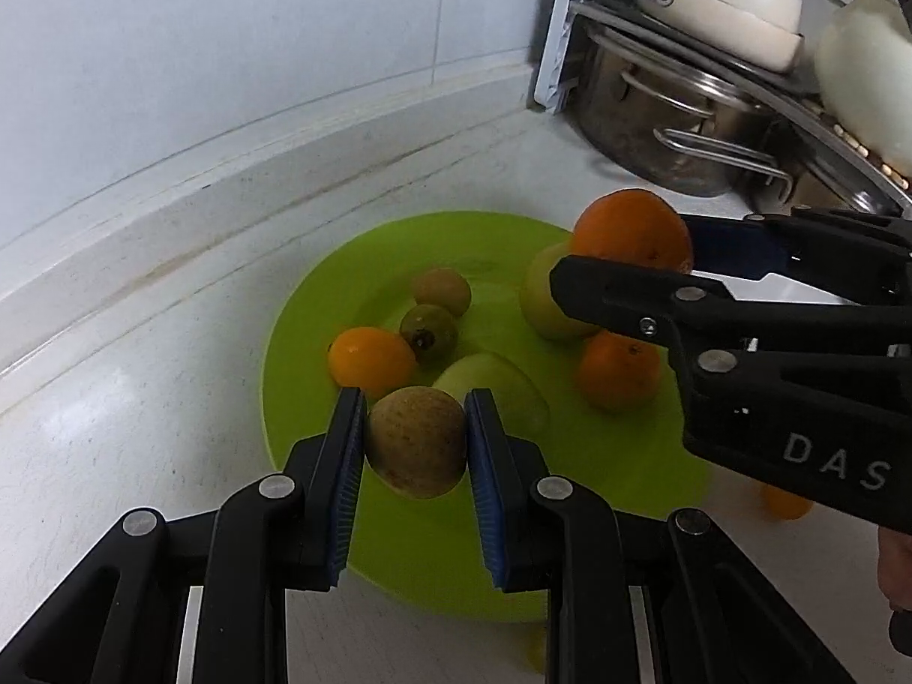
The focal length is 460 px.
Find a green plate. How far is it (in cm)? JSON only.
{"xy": [421, 551], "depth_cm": 15.2}
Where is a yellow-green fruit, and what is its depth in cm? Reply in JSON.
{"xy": [538, 307], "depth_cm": 21.8}
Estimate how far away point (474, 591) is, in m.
0.140
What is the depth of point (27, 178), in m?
0.170
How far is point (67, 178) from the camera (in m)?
0.189
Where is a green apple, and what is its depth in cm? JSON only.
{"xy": [522, 406], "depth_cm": 16.3}
